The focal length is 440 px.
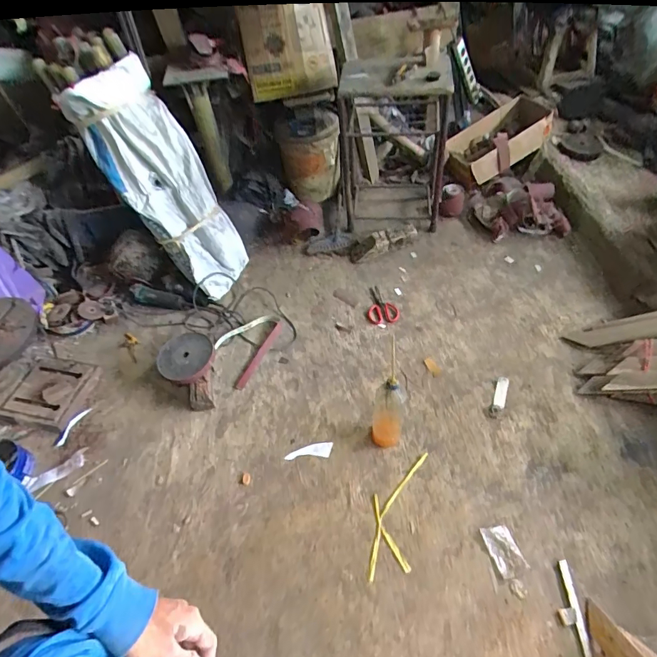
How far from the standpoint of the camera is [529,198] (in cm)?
212.7

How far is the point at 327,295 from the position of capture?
1851 millimetres

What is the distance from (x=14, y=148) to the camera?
6.182 ft

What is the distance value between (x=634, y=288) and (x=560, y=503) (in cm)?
116.3

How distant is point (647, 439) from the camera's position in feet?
4.453

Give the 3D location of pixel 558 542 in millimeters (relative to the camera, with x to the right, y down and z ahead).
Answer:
(629, 586, 1199)

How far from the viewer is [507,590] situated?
1.129 meters

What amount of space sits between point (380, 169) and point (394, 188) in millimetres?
396

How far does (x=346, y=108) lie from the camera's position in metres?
2.048

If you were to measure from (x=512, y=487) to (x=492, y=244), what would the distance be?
1211 millimetres

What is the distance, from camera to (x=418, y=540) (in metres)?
1.245

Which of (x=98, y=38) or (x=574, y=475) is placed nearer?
(x=574, y=475)

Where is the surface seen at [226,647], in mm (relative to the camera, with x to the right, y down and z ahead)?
(-257, 806, 1107)

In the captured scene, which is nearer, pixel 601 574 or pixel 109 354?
pixel 601 574

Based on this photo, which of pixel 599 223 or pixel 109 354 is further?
pixel 599 223

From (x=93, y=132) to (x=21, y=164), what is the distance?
58.5cm

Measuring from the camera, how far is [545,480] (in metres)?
1.318

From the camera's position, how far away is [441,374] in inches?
61.04

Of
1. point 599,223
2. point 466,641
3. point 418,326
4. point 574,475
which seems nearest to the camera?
point 466,641

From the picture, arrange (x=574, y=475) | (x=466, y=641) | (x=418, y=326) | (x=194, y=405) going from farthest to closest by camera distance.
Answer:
(x=418, y=326)
(x=194, y=405)
(x=574, y=475)
(x=466, y=641)

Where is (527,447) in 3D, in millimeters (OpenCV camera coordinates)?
(632, 376, 1391)

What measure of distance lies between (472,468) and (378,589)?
44.6cm

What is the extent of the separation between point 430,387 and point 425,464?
0.372 metres
